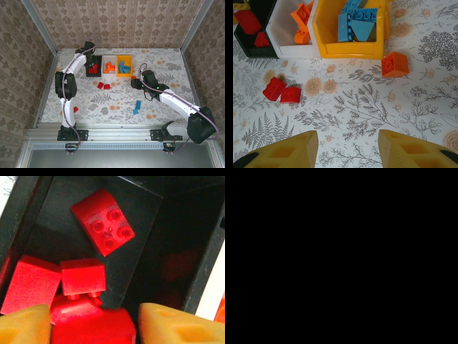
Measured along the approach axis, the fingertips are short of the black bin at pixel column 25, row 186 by 0.031 m.
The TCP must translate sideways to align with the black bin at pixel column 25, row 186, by 0.034 m left.
